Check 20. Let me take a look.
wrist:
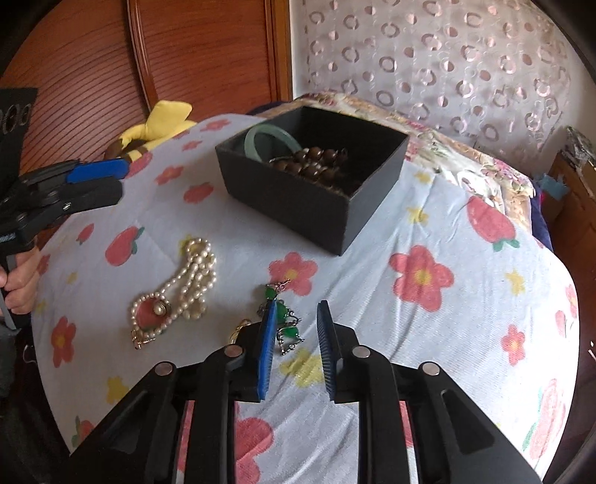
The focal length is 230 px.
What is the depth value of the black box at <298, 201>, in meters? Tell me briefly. About 0.152 m from the camera.
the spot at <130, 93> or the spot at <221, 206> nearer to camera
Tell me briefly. the spot at <221, 206>
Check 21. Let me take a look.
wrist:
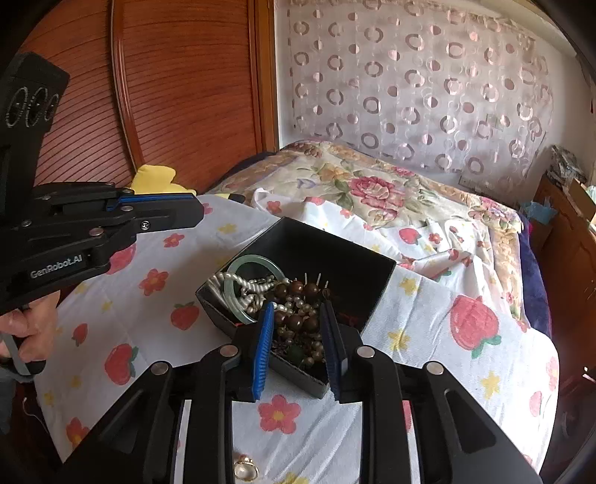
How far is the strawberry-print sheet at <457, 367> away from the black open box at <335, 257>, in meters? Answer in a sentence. I get 0.174 m.
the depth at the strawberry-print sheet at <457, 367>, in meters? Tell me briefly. Depth: 0.164 m.
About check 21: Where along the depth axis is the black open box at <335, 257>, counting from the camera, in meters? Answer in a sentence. I'd say 0.226 m.
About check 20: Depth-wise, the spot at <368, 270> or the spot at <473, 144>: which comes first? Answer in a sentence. The spot at <368, 270> is closer to the camera.
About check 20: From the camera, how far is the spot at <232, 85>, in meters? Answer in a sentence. I'd say 0.835 m.
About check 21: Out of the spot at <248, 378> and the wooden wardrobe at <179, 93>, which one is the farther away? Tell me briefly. The wooden wardrobe at <179, 93>.
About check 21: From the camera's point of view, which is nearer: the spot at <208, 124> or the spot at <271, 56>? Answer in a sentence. The nearer one is the spot at <208, 124>.
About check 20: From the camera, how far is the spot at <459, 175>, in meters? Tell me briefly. About 0.697 m from the camera.
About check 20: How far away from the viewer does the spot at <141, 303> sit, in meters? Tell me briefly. 0.147 m from the camera.
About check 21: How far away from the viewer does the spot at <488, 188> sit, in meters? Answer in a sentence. Its depth is about 1.315 m.
